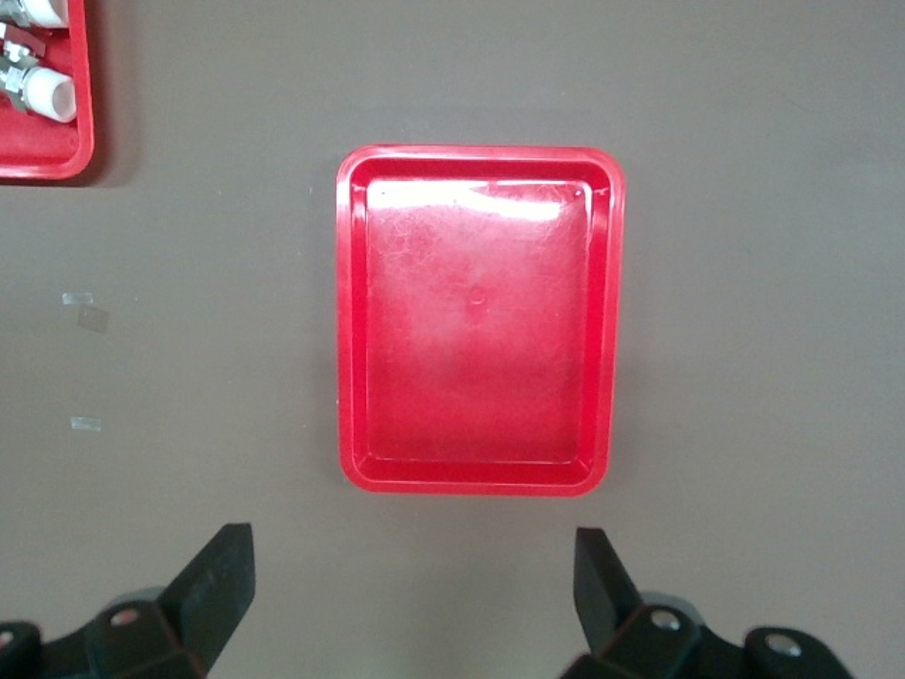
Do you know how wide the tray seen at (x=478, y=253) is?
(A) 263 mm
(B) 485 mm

A

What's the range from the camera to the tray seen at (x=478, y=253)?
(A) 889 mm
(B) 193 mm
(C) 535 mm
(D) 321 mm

C

